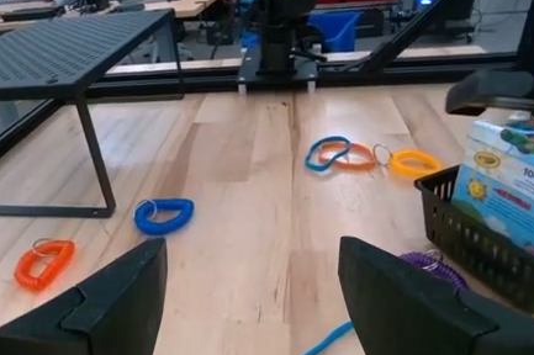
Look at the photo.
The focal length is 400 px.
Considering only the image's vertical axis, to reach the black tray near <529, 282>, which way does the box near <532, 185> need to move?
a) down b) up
a

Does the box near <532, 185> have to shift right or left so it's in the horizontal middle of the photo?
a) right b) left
b

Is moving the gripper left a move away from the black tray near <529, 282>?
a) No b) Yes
b

